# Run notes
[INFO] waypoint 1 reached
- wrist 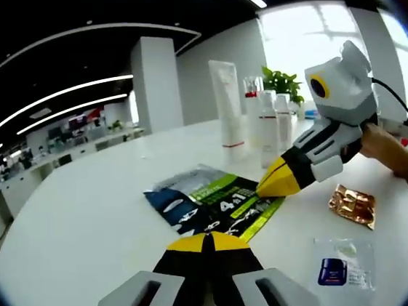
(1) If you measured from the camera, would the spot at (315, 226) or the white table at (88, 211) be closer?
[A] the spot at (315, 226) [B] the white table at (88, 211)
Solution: A
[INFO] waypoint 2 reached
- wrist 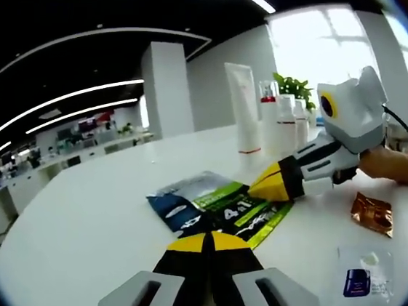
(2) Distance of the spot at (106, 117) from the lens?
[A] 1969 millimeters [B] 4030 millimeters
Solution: B
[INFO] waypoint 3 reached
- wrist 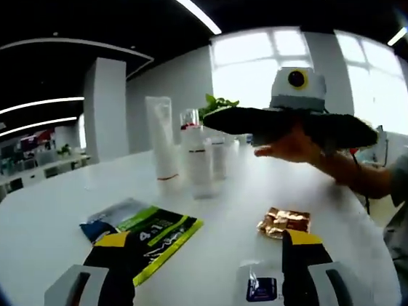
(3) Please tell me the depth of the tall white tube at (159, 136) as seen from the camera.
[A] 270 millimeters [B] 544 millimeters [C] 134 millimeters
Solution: A
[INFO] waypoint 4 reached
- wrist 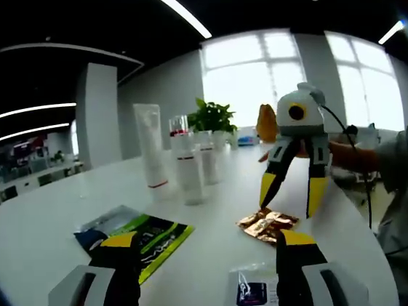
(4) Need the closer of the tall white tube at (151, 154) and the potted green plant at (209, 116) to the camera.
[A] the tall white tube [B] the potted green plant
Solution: A
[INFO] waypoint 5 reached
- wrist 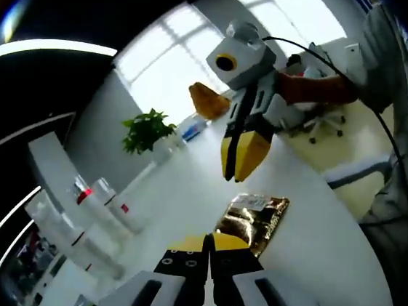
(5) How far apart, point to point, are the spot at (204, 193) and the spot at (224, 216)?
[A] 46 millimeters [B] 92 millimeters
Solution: B
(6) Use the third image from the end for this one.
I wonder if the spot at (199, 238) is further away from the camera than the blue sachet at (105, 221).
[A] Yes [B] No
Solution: B
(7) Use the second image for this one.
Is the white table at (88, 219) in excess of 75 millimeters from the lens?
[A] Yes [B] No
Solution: A
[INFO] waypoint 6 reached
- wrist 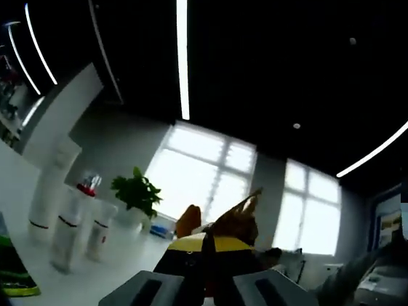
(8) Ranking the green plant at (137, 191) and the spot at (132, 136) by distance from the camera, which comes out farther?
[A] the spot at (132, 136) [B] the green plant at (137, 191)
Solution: A
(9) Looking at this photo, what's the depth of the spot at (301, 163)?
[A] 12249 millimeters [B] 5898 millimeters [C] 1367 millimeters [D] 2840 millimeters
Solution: D
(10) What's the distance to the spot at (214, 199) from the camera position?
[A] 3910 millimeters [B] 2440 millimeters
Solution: B
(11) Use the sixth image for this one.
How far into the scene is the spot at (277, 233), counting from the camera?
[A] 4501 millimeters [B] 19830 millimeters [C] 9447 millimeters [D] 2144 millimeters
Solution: D
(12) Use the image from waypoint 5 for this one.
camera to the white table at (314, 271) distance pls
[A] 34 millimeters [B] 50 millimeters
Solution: B
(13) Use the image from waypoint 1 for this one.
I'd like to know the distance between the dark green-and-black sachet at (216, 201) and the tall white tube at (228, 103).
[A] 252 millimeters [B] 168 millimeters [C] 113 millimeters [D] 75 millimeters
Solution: B
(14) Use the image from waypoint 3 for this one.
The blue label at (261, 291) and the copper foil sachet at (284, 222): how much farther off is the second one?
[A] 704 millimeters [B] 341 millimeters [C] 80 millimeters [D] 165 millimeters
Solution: C
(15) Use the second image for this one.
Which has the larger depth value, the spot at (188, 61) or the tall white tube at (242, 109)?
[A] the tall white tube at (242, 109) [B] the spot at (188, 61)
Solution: B
